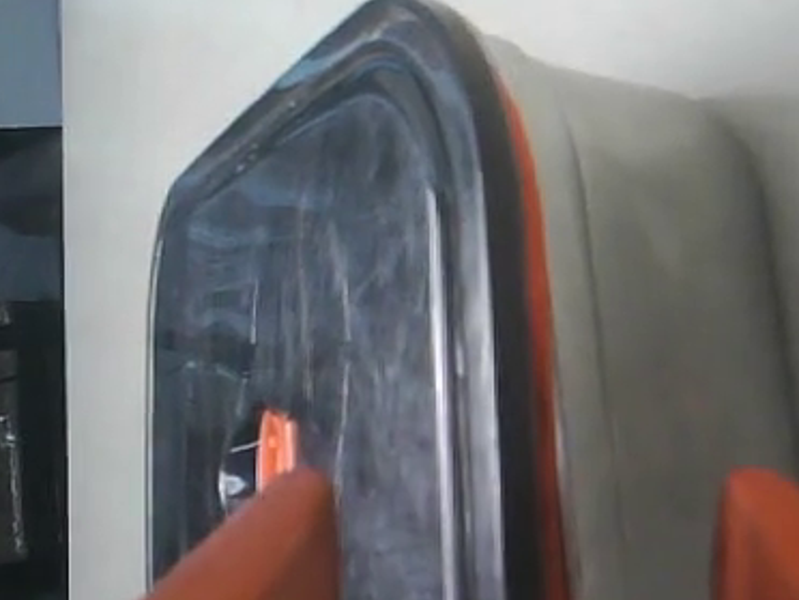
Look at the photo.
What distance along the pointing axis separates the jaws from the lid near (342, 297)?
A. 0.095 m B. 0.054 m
B
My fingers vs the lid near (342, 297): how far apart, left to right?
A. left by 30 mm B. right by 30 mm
A
